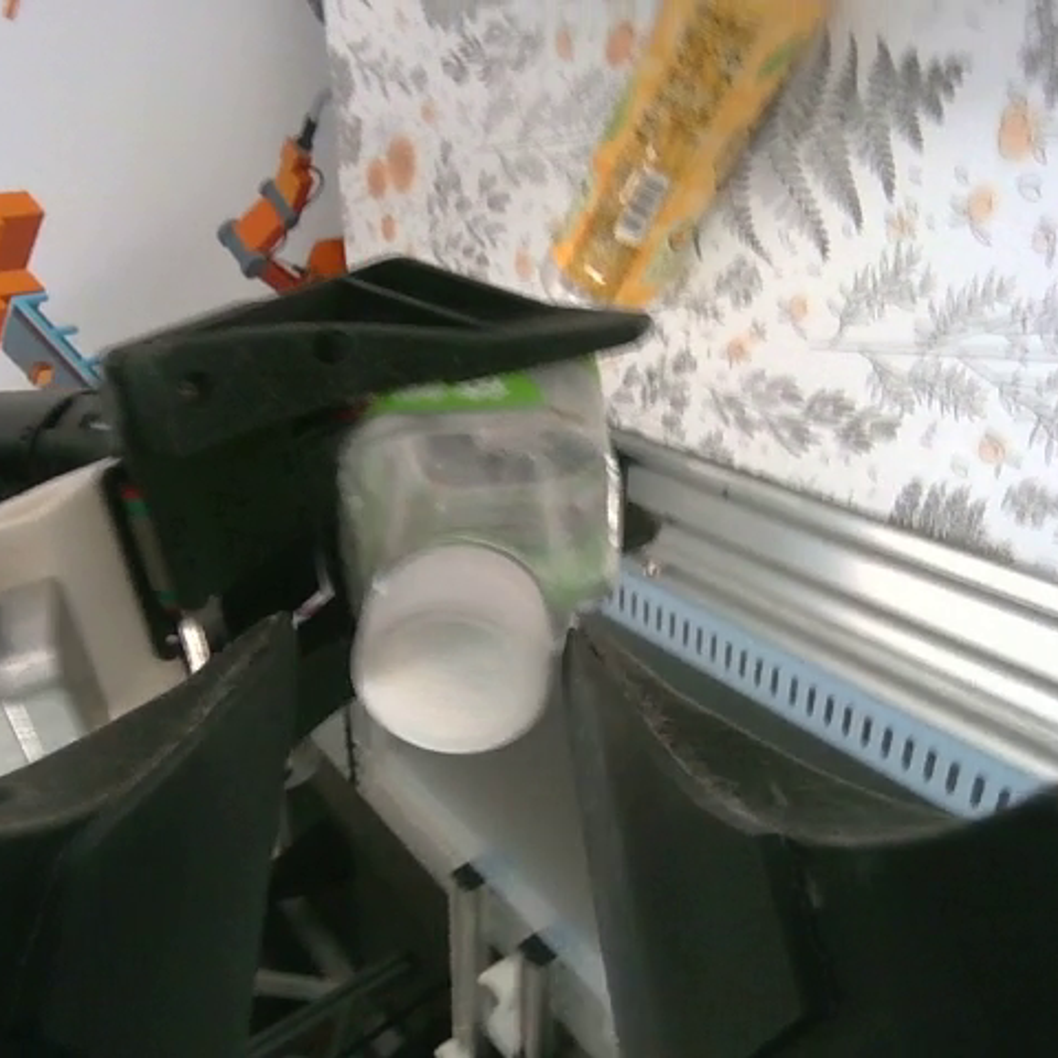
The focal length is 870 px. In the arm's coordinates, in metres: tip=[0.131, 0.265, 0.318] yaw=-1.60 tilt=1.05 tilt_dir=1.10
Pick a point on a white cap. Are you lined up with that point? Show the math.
White cap: at (457, 640)
Spot straight below the gripper: (428, 637)
Error right in the picture ≈ 0.007 m
Error up in the picture ≈ 0.003 m
Picture right, in the arm's axes = (cos(yaw), sin(yaw)) = (cos(-1.60), sin(-1.60)) = (-0.029, -1.000)
Picture up, in the arm's axes = (-sin(yaw), cos(yaw)) = (1.000, -0.029)
Move = error right · picture right + error up · picture up = 0.007 · (-0.029, -1.000) + 0.003 · (1.000, -0.029) = (0.003, -0.007) m
Goal = tip + move = (0.131, 0.265) + (0.003, -0.007) = (0.134, 0.258) m
Length of the move = √(0.003² + (-0.007)²) = 0.008 m
Lined up (within 0.02 m)? 0.008 < 0.02, so yes
